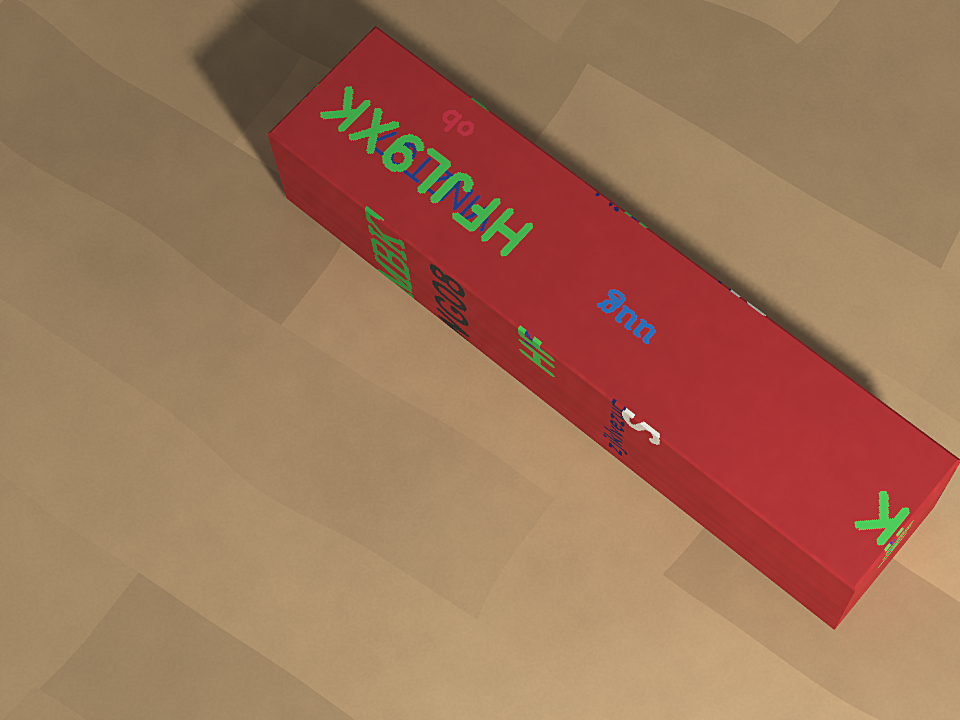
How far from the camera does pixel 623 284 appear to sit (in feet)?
1.547

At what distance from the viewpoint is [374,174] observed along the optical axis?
486 mm

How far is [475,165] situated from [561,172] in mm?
22

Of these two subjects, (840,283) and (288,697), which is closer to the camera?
(288,697)

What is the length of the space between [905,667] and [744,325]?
93 millimetres

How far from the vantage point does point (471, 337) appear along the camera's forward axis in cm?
50.3

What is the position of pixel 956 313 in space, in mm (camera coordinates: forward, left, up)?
(506, -125, 12)

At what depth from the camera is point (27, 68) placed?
0.546 metres

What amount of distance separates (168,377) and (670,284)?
136 mm

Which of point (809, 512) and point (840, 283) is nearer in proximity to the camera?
point (809, 512)

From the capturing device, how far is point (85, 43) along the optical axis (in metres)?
0.548

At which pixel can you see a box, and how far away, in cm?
[611,326], 46.8 cm

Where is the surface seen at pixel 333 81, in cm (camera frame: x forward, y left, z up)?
(49.6, 3.8, 7.2)

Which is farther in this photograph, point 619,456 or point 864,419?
point 619,456

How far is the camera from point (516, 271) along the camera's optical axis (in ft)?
1.556

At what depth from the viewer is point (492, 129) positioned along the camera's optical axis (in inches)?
19.26

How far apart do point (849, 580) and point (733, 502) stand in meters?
0.033

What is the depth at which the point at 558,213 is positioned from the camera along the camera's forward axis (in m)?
0.480
